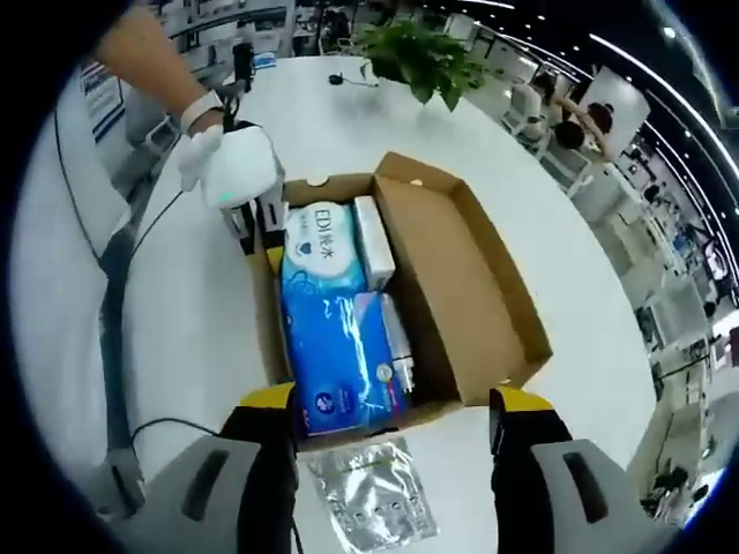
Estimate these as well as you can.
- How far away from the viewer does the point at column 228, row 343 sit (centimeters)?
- 24.9cm.
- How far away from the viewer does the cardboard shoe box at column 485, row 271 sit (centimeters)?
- 32.2cm.
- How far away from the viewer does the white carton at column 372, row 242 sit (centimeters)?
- 27.8cm.
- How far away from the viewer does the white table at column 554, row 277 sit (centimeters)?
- 42.0cm.
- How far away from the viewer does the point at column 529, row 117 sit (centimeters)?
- 169.1cm.
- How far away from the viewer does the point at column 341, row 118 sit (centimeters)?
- 54.4cm.
